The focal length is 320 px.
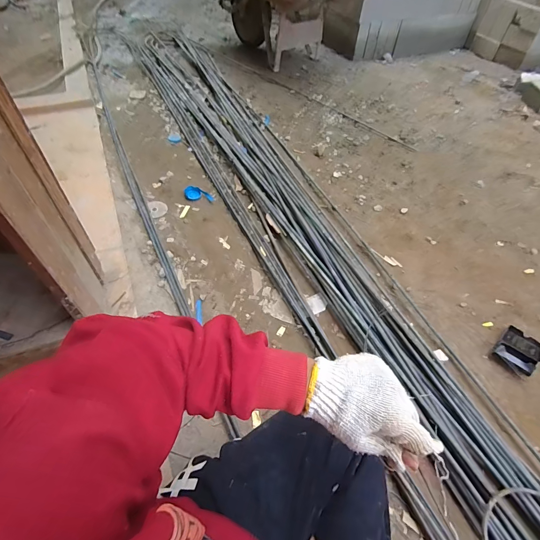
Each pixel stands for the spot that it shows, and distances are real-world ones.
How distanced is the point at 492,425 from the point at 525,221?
831 millimetres

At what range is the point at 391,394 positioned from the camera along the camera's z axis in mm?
296

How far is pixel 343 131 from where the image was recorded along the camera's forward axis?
1528 mm

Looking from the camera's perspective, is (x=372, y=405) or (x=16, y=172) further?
(x=16, y=172)

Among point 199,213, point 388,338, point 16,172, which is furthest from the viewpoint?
point 199,213

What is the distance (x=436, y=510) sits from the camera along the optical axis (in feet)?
1.98

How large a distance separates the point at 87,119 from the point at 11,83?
44.7 centimetres

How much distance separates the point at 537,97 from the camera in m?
1.78

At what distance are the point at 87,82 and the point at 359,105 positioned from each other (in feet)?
4.34

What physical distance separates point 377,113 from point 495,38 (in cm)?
119.2

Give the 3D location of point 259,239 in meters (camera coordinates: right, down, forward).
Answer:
(-0.033, -0.092, 1.025)

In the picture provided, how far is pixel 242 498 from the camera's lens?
1.447 feet

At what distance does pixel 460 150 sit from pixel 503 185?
0.820 feet

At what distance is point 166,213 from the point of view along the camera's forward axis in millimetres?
1067

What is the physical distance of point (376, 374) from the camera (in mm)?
318

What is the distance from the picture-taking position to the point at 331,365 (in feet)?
1.09

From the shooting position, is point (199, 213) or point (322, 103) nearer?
point (199, 213)

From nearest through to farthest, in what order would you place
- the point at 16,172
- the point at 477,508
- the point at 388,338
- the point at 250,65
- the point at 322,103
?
the point at 16,172, the point at 477,508, the point at 388,338, the point at 322,103, the point at 250,65

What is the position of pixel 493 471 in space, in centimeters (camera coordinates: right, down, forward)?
(44.1, 40.0, 62.9)

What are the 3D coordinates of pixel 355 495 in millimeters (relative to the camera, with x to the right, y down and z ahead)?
(126, 334, 464)

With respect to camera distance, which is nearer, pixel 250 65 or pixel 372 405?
pixel 372 405

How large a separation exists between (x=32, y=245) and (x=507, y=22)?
279.7 centimetres

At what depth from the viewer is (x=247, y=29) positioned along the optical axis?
2022 millimetres
